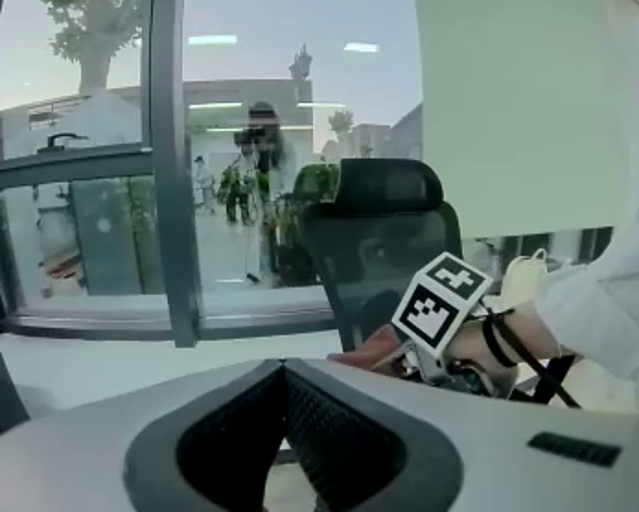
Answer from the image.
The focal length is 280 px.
Q1. Depth estimate for point column 393, row 32, please. (in mm)
A1. About 799 mm

Q2. Depth estimate for point column 266, row 59, please. (in mm)
A2. About 786 mm

Q3. Depth estimate for point column 505, row 153, please. (in mm)
A3. About 1003 mm

Q4. Depth estimate for point column 441, row 356, please. (in mm)
A4. About 286 mm

